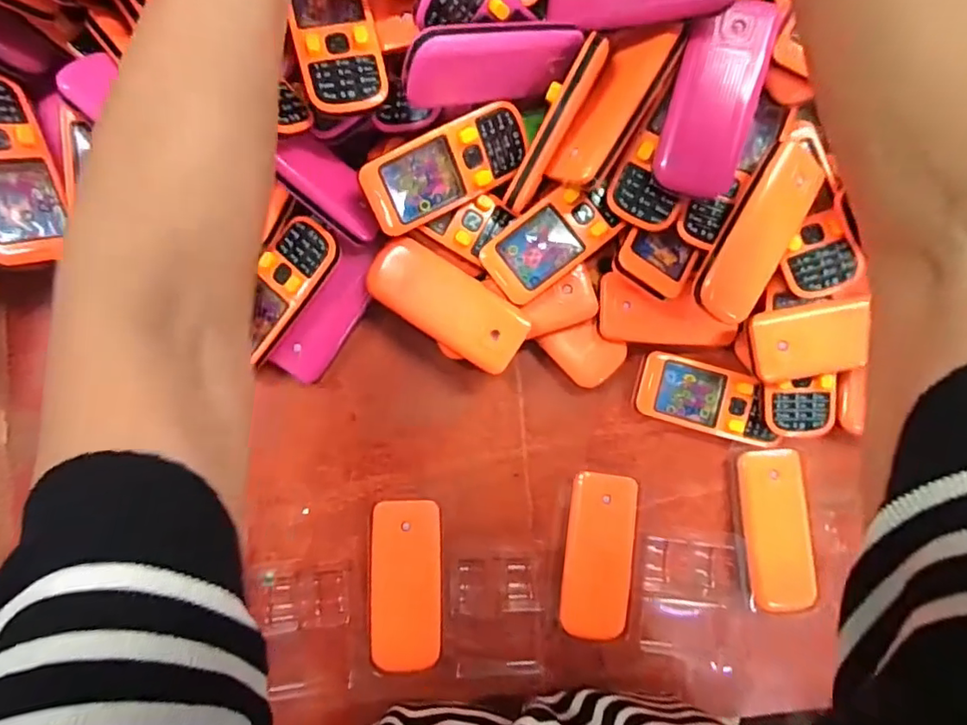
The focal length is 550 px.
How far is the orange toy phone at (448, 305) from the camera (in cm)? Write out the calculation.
Opposite edges: (376, 255), (516, 354)
True size across the line of sight ≈ 10.6 cm
Size in the image = √((516 − 376)² + (354 − 255)²) = 171 px
Distance = focal length × true size ÷ size in the image = 550 × 10.6 ÷ 171 = 34.1 cm
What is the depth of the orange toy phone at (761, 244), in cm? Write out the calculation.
Opposite edges: (809, 151), (711, 315)
True size across the line of sight ≈ 11.2 cm
Size in the image = √((809 − 711)² + (315 − 151)²) = 191 px
Distance = focal length × true size ÷ size in the image = 550 × 11.2 ÷ 191 = 32.3 cm
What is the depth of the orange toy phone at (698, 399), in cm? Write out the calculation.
Opposite edges: (635, 396), (778, 437)
True size across the line of sight ≈ 10.2 cm
Size in the image = √((778 − 635)² + (437 − 396)²) = 149 px
Distance = focal length × true size ÷ size in the image = 550 × 10.2 ÷ 149 = 37.7 cm
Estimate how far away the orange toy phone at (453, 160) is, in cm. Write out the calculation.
Opposite edges: (369, 204), (525, 129)
True size across the line of sight ≈ 10.4 cm
Size in the image = √((525 − 369)² + (204 − 129)²) = 173 px
Distance = focal length × true size ÷ size in the image = 550 × 10.4 ÷ 173 = 33.1 cm
